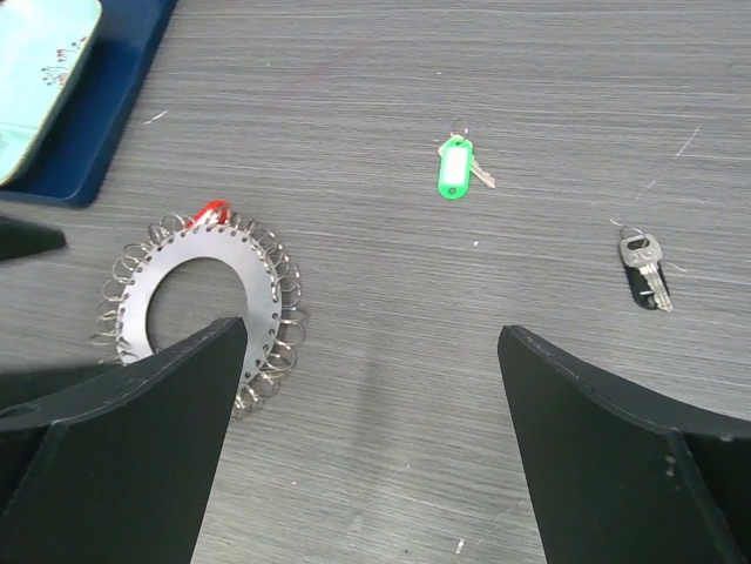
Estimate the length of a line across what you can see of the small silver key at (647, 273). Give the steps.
Physical span ≈ 4.6 cm
Opposite edges: (636, 235), (656, 304)
Span in the image = √((656 - 636)² + (304 - 235)²) = 72 px
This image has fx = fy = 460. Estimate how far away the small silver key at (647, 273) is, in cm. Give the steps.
Distance = focal length · physical span / span in the image = 460 · 4.6 / 72 = 29.4 cm
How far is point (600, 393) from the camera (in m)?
0.09
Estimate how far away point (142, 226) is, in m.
0.38
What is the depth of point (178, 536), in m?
0.10
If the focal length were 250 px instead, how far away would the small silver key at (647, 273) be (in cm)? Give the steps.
Distance = focal length · physical span / span in the image = 250 · 4.6 / 72 = 16.0 cm
